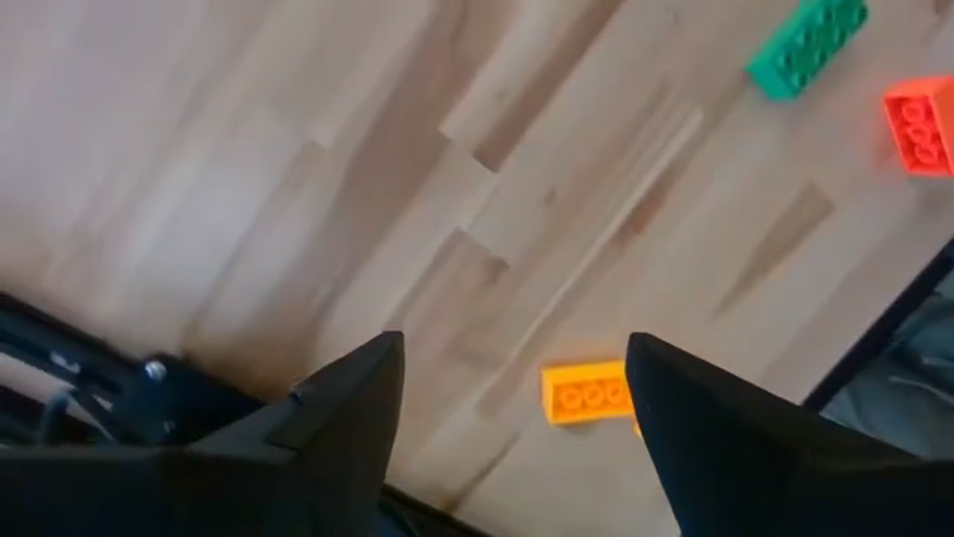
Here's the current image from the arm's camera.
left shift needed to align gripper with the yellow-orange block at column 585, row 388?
no
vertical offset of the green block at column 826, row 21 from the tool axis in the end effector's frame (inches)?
The up/down move of the end effector in its own frame that lines it up with the green block at column 826, row 21 is 3.9 inches up.
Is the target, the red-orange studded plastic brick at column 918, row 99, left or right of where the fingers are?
From what I can see, right.
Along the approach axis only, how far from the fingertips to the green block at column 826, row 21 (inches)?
About 8.7 inches along the axis.
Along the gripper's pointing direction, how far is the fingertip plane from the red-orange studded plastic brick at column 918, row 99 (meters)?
Approx. 0.233 meters.
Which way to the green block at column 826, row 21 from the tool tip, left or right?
Right.
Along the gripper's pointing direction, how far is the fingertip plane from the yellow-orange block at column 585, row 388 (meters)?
About 0.186 meters.
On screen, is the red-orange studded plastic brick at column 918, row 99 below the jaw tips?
No.
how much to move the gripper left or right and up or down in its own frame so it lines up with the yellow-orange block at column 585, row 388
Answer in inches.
Move the gripper 2.4 inches right and 5.1 inches down.
